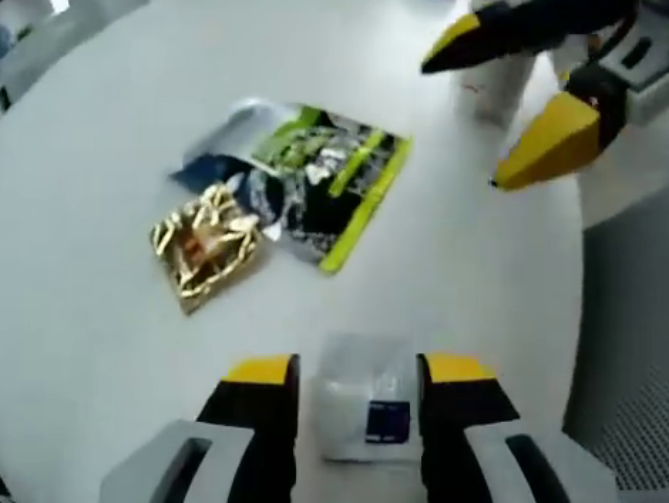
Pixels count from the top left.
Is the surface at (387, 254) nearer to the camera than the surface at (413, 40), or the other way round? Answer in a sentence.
The closer one is the surface at (387, 254).

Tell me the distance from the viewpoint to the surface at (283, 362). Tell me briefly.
Maybe 10.3 centimetres.

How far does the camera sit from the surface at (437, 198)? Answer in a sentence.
The camera is 19.2 centimetres from the surface at (437, 198).

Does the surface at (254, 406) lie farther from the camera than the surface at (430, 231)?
no

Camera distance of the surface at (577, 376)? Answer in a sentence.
It's 13.1 centimetres away.

